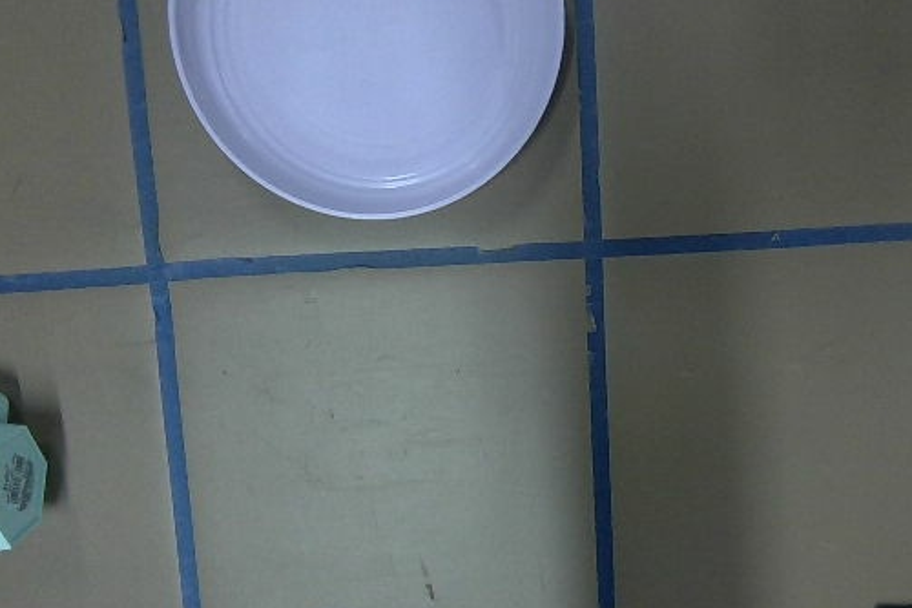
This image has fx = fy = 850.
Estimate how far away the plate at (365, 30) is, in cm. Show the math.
True size ≈ 19.7 cm
Edge pixels: (174, 51), (560, 51)
Size in the image = 560 - 174 = 386 px
Depth = focal length × true size / size in the image = 850 × 19.7 / 386 = 43.4 cm
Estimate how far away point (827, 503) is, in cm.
49.5
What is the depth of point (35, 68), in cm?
45.1
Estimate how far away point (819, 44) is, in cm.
46.0
